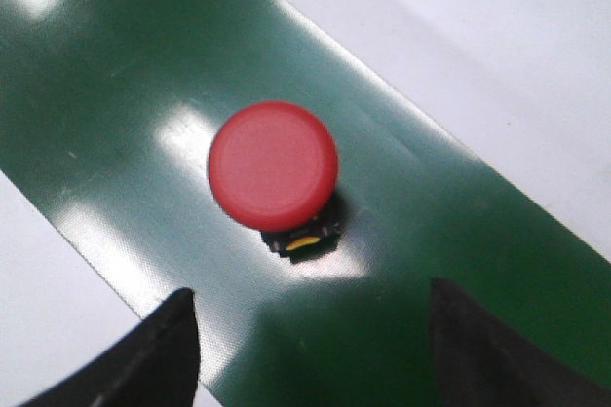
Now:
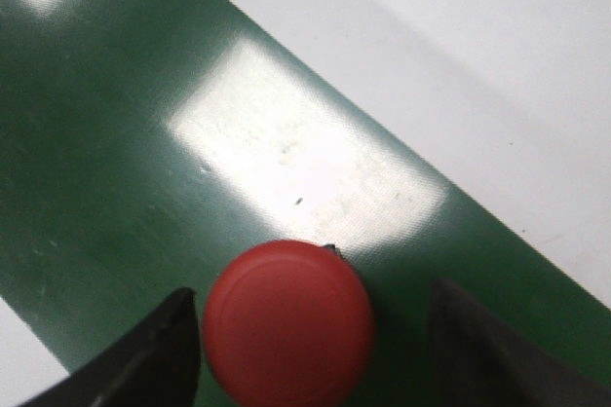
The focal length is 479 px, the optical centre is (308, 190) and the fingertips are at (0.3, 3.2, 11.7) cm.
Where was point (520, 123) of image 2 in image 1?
[517, 105]
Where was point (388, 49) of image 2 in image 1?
[400, 37]
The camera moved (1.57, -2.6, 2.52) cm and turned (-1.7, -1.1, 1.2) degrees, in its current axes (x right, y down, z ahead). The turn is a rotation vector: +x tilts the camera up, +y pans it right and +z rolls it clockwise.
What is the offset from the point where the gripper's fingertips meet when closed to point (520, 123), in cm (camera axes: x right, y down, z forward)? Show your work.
In image 1: (517, 105)
Lens distortion: small
With the camera's turn undone = (517, 105) rotated by (1.7, 1.1, -1.2) degrees = (527, 85)
Parallax in y = 85 - 123 = -38 px
Pixels from centre = 85 - 190 = -105 px
Depth = (focal length * move down - pixels from centre * move ahead) / parallax = (479 * (-2.6) - (-105) * 2.52) / (-38) = (-1245.4 - (-264.6)) / (-38) = -980.8 / (-38) = 25.8 cm
Right of the camera = (x - centre x) * depth / focal length = (520 - 308) * 25.8 / 479 = 11.4 cm
Down from the camera = (y - centre y) * depth / focal length = (123 - 190) * 25.8 / 479 = -3.6 cm
From the fingertips = (right, down, depth) - fingertips = (11.4, -3.6, 25.8) - (0.3, 3.2, 11.7) = (11.1, -6.8, 14.1) cm
Between the fingers? no
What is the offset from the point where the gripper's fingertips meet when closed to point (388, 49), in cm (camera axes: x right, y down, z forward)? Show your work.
In image 1: (400, 37)
Lens distortion: small
With the camera's turn undone = (400, 37) rotated by (1.7, 1.1, -1.2) degrees = (407, 19)
Parallax in y = 19 - 49 = -30 px
Pixels from centre = 19 - 190 = -171 px
Depth = (focal length * move down - pixels from centre * move ahead) / parallax = (479 * (-2.6) - (-171) * 2.52) / (-30) = (-1245.4 - (-430.92)) / (-30) = -814.48 / (-30) = 27.1 cm
Right of the camera = (x - centre x) * depth / focal length = (388 - 308) * 27.1 / 479 = 4.5 cm
Down from the camera = (y - centre y) * depth / focal length = (49 - 190) * 27.1 / 479 = -8.0 cm
From the fingertips = (right, down, depth) - fingertips = (4.5, -8.0, 27.1) - (0.3, 3.2, 11.7) = (4.2, -11.2, 15.4) cm
Between the fingers? no
